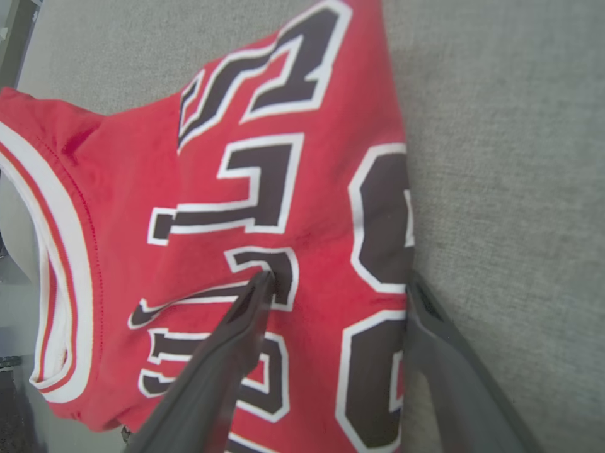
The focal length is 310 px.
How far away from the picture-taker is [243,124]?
0.08 meters

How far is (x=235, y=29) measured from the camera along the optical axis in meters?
0.13

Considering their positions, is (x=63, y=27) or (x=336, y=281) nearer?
(x=336, y=281)

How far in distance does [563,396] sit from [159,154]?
0.14 m

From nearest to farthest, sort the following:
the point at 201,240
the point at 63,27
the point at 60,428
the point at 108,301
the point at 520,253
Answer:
the point at 520,253
the point at 201,240
the point at 108,301
the point at 63,27
the point at 60,428

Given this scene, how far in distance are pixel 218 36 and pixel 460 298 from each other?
13.8cm

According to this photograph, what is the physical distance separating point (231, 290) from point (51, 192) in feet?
0.36

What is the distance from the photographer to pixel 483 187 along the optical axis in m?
0.07

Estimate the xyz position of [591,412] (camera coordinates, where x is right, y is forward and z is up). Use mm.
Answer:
(58, 55, -37)

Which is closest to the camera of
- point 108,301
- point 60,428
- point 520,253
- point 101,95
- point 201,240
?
point 520,253

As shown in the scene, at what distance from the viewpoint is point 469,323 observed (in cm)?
7.0

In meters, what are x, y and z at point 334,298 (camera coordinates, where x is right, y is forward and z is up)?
(0.009, 0.082, -0.019)

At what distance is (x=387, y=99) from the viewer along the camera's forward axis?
72 millimetres

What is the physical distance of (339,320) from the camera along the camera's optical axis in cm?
8.2

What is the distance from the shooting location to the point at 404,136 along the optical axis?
7.6 centimetres

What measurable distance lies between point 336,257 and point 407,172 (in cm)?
2.8

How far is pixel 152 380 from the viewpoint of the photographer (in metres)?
0.11

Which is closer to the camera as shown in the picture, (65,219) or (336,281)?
(336,281)

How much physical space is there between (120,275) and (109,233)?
18mm

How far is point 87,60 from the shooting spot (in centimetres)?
22.9

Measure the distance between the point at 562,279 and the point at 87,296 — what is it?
0.17 meters

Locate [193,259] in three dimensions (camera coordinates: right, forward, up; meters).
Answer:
(-0.032, 0.097, -0.010)

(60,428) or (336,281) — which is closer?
(336,281)
